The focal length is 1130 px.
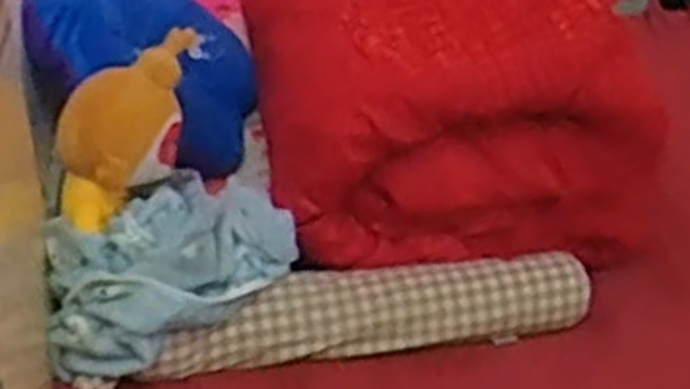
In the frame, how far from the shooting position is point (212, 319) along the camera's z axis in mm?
1225

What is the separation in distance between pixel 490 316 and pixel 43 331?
1.654ft

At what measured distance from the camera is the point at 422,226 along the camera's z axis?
4.454 feet

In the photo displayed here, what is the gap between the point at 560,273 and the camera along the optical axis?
1.346m

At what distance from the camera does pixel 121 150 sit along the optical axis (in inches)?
48.37

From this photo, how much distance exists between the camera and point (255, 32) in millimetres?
1581

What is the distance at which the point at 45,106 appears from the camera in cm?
139.6

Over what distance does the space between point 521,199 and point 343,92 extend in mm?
246

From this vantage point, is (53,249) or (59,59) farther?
(59,59)

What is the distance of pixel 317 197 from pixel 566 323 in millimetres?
343

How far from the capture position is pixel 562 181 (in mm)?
1314

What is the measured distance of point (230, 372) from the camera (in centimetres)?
127.2

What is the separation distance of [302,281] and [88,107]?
1.011 feet

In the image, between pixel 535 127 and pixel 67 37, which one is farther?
pixel 67 37

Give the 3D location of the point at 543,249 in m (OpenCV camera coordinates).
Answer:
(0.240, 0.067, 1.363)

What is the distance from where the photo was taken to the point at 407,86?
4.038 ft

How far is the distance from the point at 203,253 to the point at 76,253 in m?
0.132

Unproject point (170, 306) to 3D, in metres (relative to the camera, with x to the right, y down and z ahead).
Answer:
(-0.182, 0.116, 1.189)

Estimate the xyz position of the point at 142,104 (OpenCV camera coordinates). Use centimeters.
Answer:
(-22.2, -9.9, 124.2)

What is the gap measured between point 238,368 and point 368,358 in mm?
149
